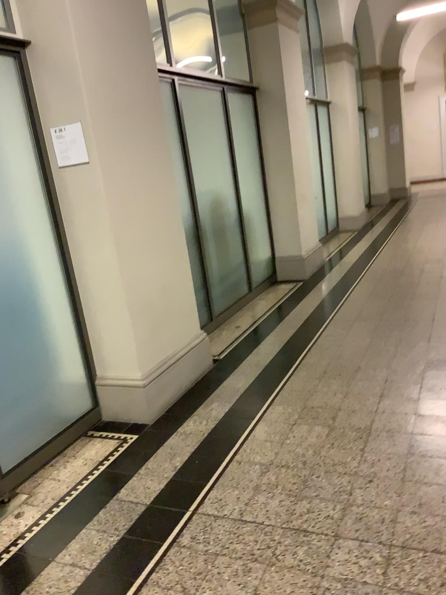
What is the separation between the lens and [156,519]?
7.33 feet

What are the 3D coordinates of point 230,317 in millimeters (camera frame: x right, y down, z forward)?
(67, 184, 4849)

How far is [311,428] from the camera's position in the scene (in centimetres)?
279

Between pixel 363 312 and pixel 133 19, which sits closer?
pixel 133 19

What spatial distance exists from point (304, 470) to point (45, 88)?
2370mm

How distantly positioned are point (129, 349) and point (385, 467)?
1.54 m

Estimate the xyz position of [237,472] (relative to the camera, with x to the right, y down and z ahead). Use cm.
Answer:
(7, 83, 249)

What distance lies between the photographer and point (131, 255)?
304 centimetres

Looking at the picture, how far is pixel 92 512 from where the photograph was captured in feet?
7.71

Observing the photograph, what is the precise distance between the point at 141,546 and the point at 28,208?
1.81 metres

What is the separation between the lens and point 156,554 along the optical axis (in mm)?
2022

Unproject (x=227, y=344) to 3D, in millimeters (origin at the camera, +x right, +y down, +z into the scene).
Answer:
(39, 382, 4271)

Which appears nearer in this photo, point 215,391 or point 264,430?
point 264,430

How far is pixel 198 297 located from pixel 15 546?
7.57ft

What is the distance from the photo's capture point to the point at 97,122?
2844 millimetres

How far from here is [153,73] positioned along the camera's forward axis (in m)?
3.29

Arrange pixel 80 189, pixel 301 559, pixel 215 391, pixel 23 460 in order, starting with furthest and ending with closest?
pixel 215 391, pixel 80 189, pixel 23 460, pixel 301 559

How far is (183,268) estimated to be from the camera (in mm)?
3594

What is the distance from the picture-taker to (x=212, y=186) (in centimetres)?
479

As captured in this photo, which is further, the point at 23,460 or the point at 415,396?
the point at 415,396

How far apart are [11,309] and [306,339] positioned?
228cm

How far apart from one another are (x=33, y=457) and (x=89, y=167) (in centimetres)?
157

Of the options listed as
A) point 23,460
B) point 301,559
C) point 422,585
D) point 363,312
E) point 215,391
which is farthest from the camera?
point 363,312
